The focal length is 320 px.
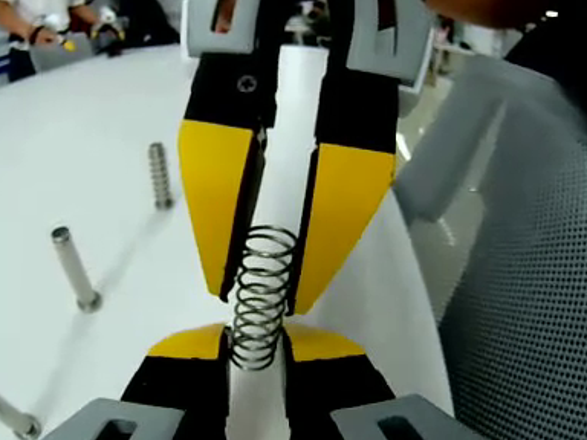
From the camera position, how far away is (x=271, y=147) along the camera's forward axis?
38.5 centimetres

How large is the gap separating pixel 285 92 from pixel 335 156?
596 mm

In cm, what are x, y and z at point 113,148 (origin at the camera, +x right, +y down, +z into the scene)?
(-22.3, -8.5, 35.3)

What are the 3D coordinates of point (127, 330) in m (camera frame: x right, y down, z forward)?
(-0.092, 0.067, 0.163)

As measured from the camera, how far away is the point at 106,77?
75.1cm

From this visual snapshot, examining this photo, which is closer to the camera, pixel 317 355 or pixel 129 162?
pixel 317 355

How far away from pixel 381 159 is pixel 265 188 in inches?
9.11

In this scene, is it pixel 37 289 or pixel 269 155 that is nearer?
pixel 37 289

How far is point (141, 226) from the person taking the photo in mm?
240

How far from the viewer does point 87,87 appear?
0.64m

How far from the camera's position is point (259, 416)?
13.5 centimetres

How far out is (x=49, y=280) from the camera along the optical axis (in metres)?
0.18

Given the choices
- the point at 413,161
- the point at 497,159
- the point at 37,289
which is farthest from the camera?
the point at 413,161

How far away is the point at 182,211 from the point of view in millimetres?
263

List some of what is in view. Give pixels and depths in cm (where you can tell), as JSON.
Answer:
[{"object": "small metal spring", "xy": [262, 295]}, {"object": "coiled spring", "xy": [159, 176], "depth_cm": 24.1}]

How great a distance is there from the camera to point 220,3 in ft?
0.28

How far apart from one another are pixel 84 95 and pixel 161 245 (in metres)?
0.59

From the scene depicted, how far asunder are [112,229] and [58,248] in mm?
98
